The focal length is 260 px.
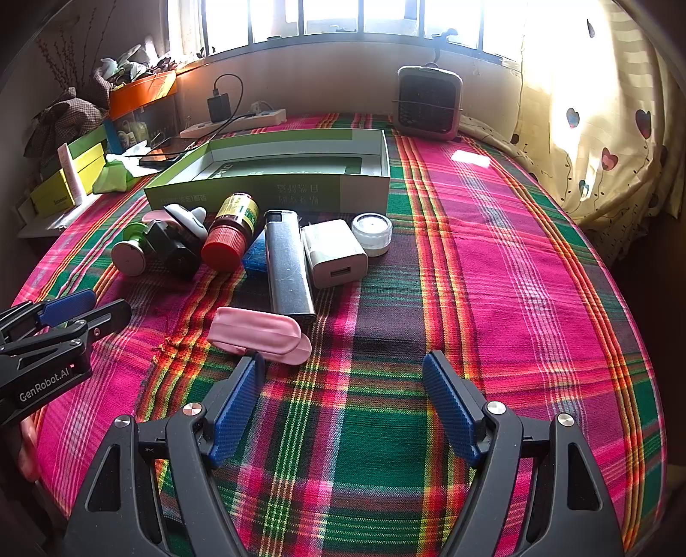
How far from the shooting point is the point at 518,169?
32.9 centimetres

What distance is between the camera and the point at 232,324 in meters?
0.115

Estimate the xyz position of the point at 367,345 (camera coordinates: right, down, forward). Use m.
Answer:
(0.013, 0.029, 0.129)

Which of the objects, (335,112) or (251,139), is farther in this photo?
(335,112)

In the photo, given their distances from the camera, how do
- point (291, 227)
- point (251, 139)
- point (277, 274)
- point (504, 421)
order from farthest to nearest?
point (251, 139) → point (291, 227) → point (277, 274) → point (504, 421)

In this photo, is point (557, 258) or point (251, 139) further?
point (251, 139)

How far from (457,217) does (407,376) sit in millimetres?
156

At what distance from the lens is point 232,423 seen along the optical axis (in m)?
0.075

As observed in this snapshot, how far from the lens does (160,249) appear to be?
15.1 centimetres

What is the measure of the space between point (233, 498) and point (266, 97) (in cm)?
74.6

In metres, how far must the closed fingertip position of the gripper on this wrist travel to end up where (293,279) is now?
0.049

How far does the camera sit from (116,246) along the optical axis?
14.6cm

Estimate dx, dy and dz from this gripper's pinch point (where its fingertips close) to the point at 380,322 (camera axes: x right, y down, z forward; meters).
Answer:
(0.020, -0.018, 0.009)

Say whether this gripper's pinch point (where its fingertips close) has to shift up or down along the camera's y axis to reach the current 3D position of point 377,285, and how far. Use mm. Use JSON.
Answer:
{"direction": "up", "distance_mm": 38}

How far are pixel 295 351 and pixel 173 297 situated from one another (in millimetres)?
105

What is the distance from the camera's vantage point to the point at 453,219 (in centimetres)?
20.9

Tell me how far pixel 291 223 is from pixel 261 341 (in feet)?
0.267

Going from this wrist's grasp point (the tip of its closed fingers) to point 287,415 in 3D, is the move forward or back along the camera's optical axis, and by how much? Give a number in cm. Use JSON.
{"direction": "back", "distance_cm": 2.3}

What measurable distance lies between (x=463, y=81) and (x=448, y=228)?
525 millimetres

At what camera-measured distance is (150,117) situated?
1.501 feet

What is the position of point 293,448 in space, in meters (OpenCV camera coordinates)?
(-0.020, 0.068, 0.096)

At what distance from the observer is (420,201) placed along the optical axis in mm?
229

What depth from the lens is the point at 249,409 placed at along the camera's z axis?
9.2 centimetres

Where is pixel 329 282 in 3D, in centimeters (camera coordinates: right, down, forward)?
(-0.7, -0.3, 15.5)

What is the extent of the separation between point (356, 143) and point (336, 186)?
5.70 inches

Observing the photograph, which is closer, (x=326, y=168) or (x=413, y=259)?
(x=413, y=259)

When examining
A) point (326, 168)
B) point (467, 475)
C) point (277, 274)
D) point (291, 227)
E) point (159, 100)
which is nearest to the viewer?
point (467, 475)
